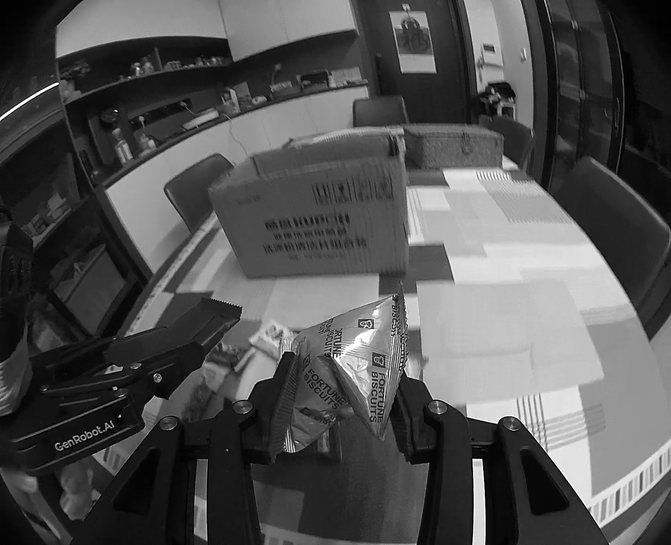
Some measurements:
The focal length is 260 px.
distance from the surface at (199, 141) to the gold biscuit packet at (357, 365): 155 cm.
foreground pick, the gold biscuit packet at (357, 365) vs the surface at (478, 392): The gold biscuit packet at (357, 365).
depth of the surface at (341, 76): 162 cm.
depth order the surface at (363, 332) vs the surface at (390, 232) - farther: The surface at (390, 232).
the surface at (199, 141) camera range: 111 cm.
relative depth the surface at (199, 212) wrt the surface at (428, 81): -85 cm.
